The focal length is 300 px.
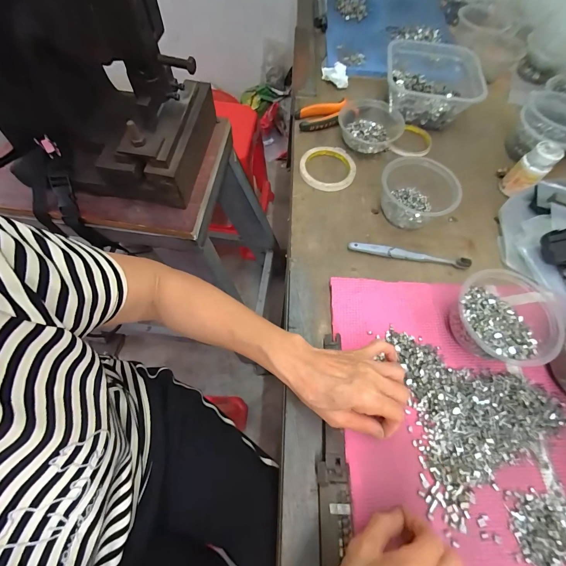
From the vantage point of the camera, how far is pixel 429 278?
1.458 feet

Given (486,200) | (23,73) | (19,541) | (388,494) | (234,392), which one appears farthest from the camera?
(234,392)

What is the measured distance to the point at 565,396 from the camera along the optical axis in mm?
357

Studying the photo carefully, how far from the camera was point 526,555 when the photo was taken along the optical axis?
29.1 centimetres

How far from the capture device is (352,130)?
542mm

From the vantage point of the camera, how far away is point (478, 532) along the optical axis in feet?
0.98

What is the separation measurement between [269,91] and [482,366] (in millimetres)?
1468

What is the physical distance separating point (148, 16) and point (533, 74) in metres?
0.78

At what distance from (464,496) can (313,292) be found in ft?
0.92

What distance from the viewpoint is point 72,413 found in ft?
0.75

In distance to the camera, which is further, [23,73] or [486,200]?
[486,200]

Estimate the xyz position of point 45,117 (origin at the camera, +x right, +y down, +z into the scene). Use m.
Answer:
(-0.356, -0.248, 0.443)

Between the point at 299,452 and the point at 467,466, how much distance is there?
0.18 m

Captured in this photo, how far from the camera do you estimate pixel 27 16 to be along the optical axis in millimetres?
324

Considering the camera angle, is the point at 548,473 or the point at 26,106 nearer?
the point at 548,473

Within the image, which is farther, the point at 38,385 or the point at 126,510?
the point at 126,510

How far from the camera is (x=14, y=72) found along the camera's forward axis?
0.39 m

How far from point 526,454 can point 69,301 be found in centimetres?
48.9

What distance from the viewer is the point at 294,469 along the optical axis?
0.33 m

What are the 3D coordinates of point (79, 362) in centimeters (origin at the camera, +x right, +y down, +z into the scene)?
(-17.2, 6.8, 25.0)

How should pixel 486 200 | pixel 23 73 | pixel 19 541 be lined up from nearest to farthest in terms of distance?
pixel 19 541 → pixel 23 73 → pixel 486 200

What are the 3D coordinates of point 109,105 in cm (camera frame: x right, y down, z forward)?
(-25.3, -25.9, 43.0)

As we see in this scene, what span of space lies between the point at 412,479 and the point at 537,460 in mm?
145
